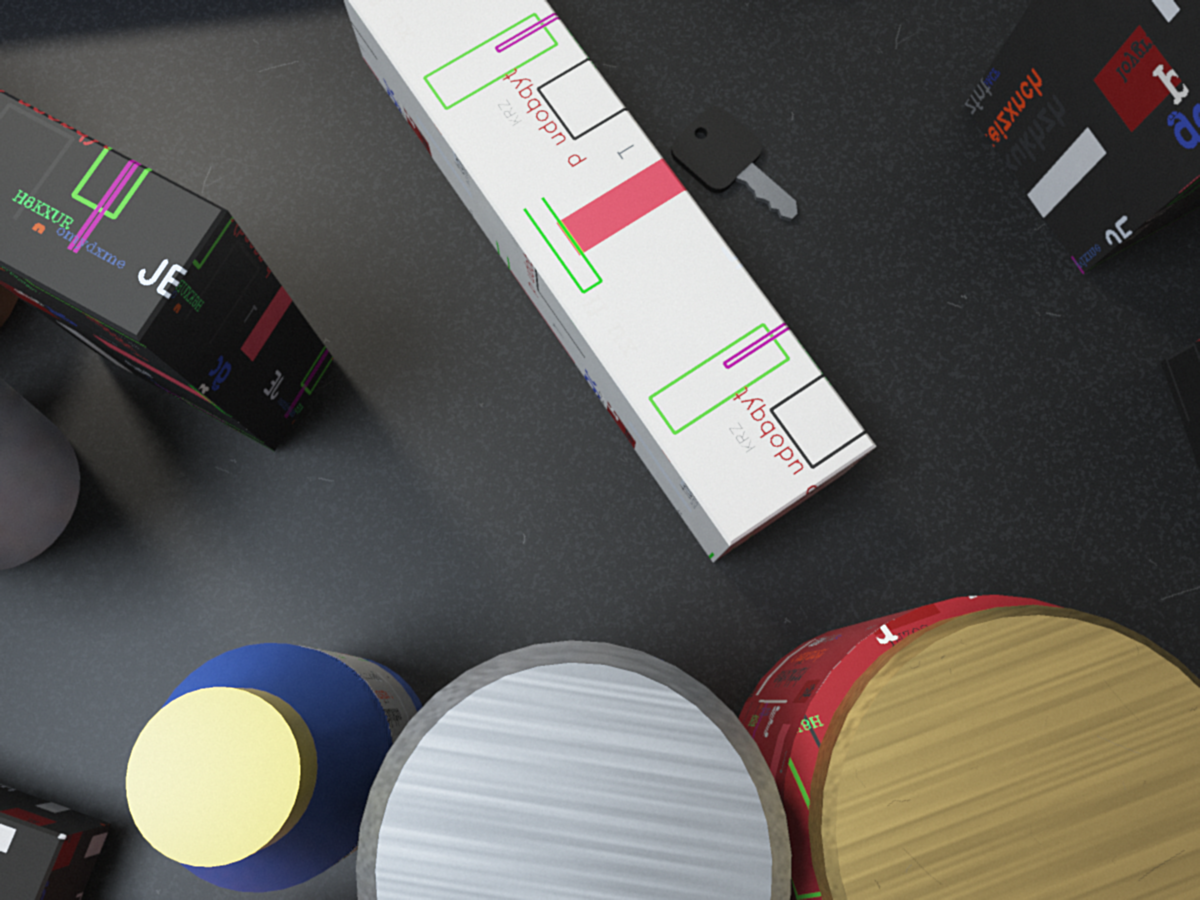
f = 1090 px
Measured from the camera, the box seen at column 150, row 277 is 8.5 inches away.
Measured from the camera, the bottle seen at column 266, row 763 is 7.5 inches away.
Measured from the camera, the point at column 1047, row 872 is 7.3 inches away.
Measured from the camera, the key seen at column 728, row 159 is 12.9 inches away.
Measured from the camera, the point at column 20, row 382 is 12.3 inches away.
Measured from the camera, the point at column 830, row 793 is 7.4 inches away.
Comparing the point at column 836, row 705 with the point at column 698, row 149, the object at greater depth is the point at column 698, row 149.
